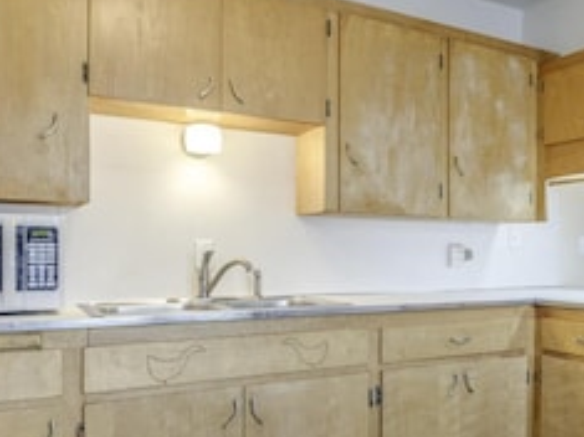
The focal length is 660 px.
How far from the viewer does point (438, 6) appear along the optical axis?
3.47 m

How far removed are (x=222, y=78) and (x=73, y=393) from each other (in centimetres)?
123

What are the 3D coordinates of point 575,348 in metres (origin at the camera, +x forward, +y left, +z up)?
(2.54, -1.19, -0.55)

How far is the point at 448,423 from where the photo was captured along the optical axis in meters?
2.59

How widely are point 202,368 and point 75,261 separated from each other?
2.46ft

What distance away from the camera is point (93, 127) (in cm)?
285

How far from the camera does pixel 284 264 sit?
10.0ft

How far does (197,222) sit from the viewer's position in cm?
294

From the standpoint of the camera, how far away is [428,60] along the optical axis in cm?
303

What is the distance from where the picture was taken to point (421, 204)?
300 centimetres

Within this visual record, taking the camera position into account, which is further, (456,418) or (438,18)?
(438,18)

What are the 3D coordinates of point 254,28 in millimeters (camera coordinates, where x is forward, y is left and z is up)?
(2754, 98, 725)

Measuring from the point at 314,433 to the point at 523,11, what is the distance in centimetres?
268

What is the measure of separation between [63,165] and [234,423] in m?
1.02

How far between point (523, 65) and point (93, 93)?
198 cm

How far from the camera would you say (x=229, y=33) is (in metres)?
2.72

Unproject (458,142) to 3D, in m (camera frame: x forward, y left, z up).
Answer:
(3.09, -0.81, 0.36)

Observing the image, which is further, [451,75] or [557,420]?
[451,75]

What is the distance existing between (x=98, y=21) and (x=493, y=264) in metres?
2.14

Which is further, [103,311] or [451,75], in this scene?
[451,75]

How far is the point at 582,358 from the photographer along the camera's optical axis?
250 centimetres
